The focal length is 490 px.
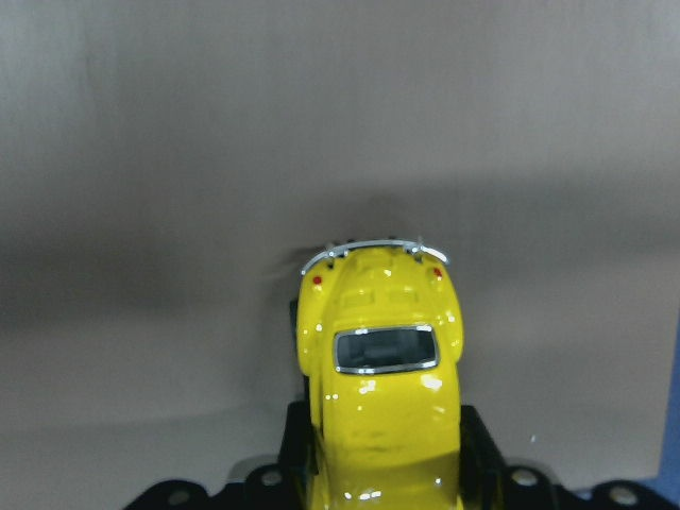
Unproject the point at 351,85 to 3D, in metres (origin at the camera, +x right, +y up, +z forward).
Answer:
(0.002, 0.047, 0.138)

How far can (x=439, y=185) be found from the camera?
0.147m

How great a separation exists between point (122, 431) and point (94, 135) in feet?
0.310

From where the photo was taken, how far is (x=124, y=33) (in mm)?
131

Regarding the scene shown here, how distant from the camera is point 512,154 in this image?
146 mm

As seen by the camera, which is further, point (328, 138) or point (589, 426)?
point (589, 426)

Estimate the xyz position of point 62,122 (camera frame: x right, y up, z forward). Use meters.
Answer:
(-0.078, 0.036, 0.136)

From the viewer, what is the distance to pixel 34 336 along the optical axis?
5.92 inches

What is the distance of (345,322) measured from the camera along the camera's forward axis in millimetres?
128

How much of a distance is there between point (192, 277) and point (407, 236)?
2.62 inches

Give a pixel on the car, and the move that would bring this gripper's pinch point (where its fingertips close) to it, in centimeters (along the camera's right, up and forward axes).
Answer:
(380, 393), offset (-0.3, 2.3, -3.5)

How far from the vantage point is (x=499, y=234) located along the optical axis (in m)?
0.152

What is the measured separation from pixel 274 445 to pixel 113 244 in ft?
0.274

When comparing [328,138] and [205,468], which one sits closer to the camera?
[328,138]

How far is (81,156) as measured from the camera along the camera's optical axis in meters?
0.138

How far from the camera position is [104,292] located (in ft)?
0.487

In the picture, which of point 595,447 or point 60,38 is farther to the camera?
point 595,447
